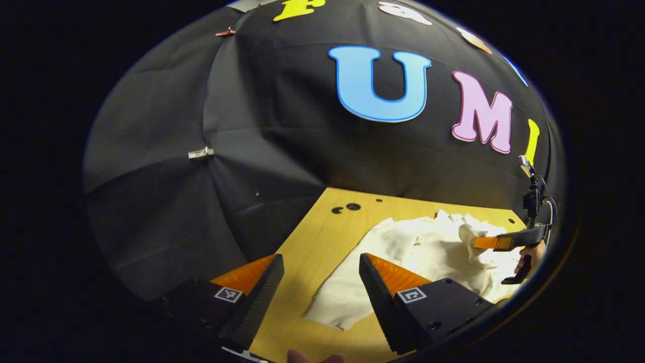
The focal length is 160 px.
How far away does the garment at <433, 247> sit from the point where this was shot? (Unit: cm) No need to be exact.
About 33 cm.

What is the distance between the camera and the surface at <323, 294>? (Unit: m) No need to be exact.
About 0.24 m.

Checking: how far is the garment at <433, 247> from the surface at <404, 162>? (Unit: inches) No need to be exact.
About 14 in.

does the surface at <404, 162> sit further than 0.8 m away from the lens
No.

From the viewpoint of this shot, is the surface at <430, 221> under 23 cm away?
No.

